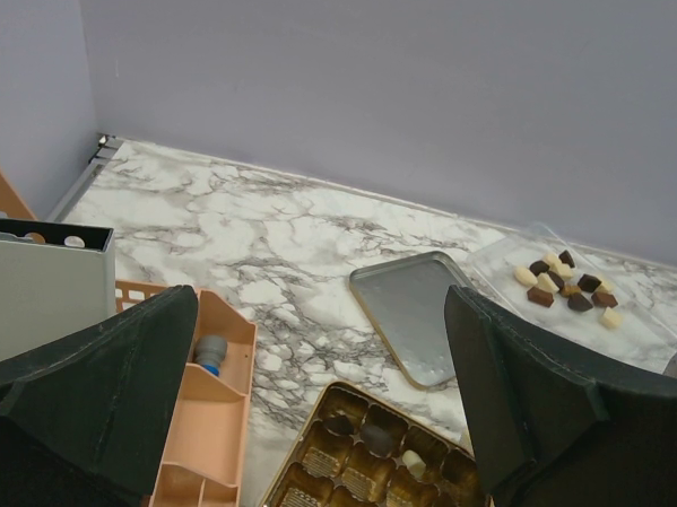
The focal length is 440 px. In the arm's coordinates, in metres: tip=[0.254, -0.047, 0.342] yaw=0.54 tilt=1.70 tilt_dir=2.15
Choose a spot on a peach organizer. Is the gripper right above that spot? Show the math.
Peach organizer: at (204, 455)
Going straight down, the gripper lands: below the image
Error right in the image ≈ -0.036 m
Error up in the image ≈ 0.061 m
Image right, in the arm's axes = (cos(yaw), sin(yaw)) = (cos(0.54), sin(0.54)) = (0.858, 0.514)
Image up, in the arm's axes = (-sin(yaw), cos(yaw)) = (-0.514, 0.858)
Move = error right × image right + error up × image up = -0.036 × (0.858, 0.514) + 0.061 × (-0.514, 0.858) = (-0.062, 0.034) m
Target = tip + move = (0.254, -0.047) + (-0.062, 0.034) = (0.192, -0.013) m
Distance to move = √((-0.062)² + 0.034²) = 0.071 m
Lined up (within 0.02 m)? 0.071 ≥ 0.02, so no
